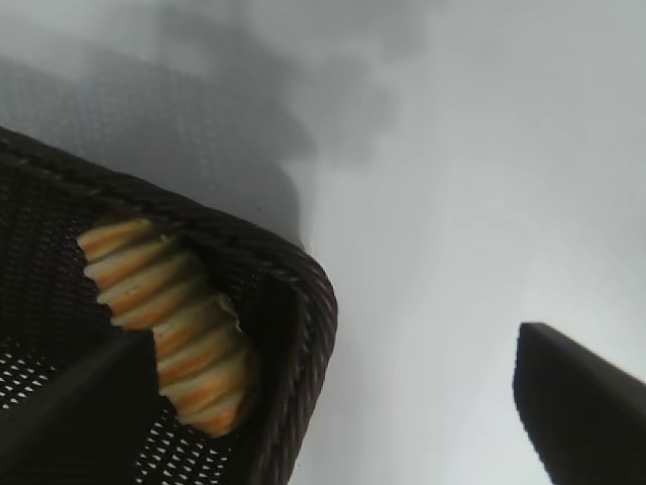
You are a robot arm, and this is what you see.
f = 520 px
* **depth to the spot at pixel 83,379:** 9 cm
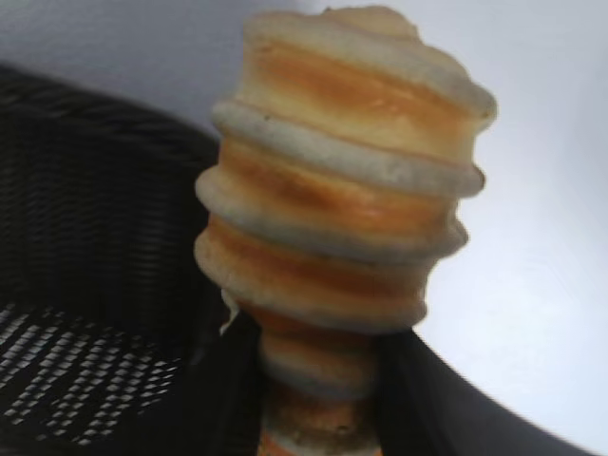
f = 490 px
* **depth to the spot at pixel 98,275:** 28 cm
